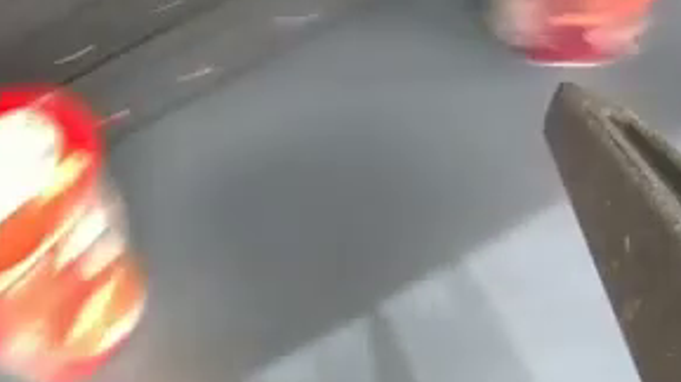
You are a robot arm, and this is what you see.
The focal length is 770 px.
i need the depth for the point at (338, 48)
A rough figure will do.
I'd say 43 cm.
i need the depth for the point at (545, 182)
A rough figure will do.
I'd say 37 cm.
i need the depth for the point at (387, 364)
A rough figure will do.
I'd say 33 cm.
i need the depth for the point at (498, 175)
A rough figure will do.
I'd say 38 cm.
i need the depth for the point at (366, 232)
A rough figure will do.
I'd say 37 cm.
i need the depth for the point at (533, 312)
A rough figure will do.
I'd say 34 cm.
